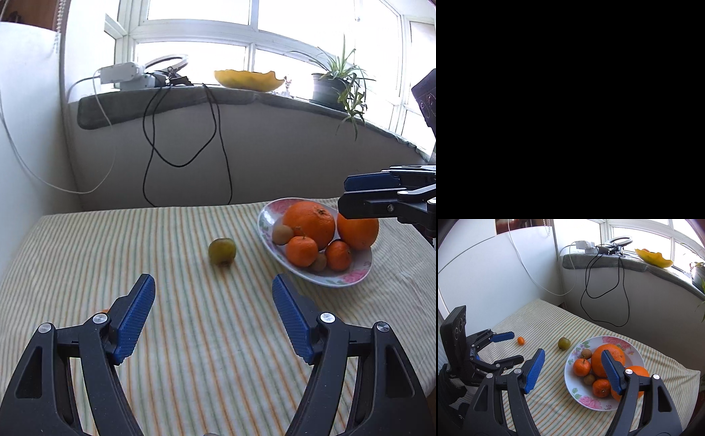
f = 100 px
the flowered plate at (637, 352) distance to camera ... 20 cm.
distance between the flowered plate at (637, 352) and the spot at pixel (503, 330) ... 47 cm.
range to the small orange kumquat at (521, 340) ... 29 cm.
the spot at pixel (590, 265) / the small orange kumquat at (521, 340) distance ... 40 cm.
